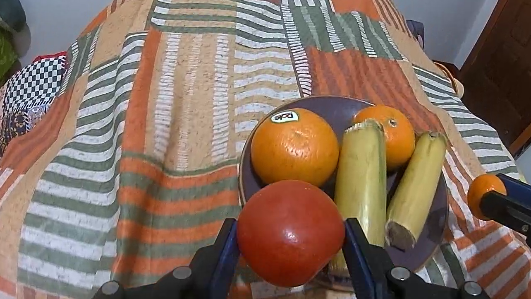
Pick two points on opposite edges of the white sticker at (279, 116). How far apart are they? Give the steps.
Actual size ≈ 2.0 cm
Endpoints: (270, 118), (298, 114)
Apparent size = √((298 − 270)² + (118 − 114)²) = 28 px
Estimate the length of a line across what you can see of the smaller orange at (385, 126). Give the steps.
Actual size ≈ 5.8 cm
Endpoints: (371, 106), (408, 159)
Apparent size = √((408 − 371)² + (159 − 106)²) = 65 px
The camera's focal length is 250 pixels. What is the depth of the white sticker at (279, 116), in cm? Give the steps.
Distance from the camera = focal length × actual size / apparent size = 250 × 2.0 / 28 = 17.9 cm
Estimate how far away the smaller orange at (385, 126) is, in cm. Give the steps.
Distance from the camera = focal length × actual size / apparent size = 250 × 5.8 / 65 = 22.3 cm
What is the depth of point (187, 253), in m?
0.167
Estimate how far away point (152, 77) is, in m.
0.224
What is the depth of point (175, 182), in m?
0.201
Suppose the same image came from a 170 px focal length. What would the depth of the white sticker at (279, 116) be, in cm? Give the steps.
Distance from the camera = focal length × actual size / apparent size = 170 × 2.0 / 28 = 12.1 cm
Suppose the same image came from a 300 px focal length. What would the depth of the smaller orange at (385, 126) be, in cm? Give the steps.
Distance from the camera = focal length × actual size / apparent size = 300 × 5.8 / 65 = 26.8 cm
